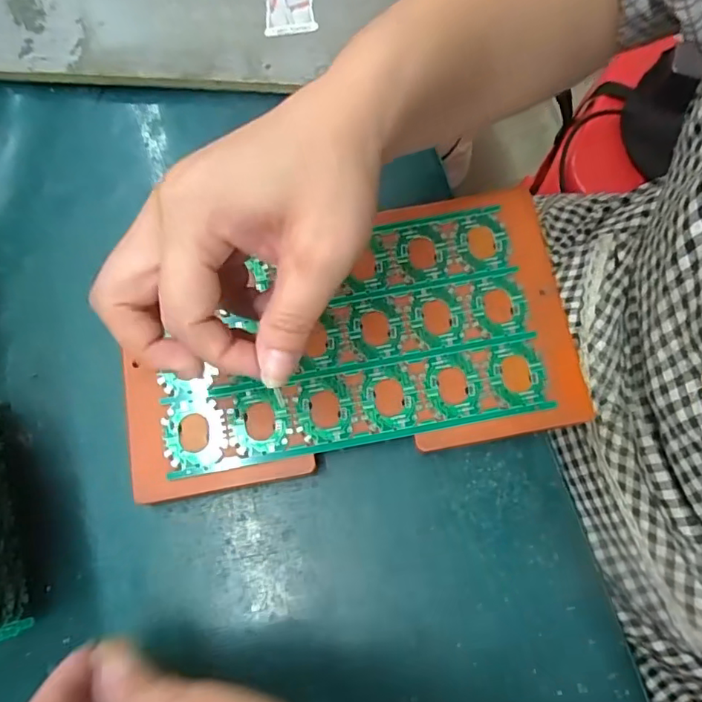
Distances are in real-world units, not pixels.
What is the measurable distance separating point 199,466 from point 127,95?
0.249 m

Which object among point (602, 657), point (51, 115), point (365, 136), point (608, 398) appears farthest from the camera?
point (51, 115)

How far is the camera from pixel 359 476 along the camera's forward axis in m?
0.281

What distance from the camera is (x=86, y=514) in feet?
0.916

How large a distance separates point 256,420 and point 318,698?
13.7cm

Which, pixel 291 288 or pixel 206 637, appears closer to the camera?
pixel 291 288

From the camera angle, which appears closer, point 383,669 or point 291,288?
point 291,288

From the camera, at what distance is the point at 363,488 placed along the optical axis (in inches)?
10.99

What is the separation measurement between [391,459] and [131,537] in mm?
141

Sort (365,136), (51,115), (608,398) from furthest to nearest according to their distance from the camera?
(51,115), (608,398), (365,136)

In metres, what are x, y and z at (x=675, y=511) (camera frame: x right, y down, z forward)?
(0.172, 0.085, 0.269)

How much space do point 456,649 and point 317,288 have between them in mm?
189

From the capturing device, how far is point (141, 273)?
0.209 metres

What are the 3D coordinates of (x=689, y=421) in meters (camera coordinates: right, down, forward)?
(0.149, 0.032, 0.227)

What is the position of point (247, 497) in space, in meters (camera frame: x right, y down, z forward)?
(-0.055, 0.078, 0.280)

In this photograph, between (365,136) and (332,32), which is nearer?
(365,136)

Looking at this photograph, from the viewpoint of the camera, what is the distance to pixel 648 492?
11.12 inches

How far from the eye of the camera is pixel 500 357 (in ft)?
0.921

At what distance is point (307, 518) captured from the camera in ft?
0.905

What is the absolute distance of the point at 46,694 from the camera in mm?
189

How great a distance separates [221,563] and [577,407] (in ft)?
0.660

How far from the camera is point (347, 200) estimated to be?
19.5 centimetres

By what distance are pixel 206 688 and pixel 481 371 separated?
18.8 cm
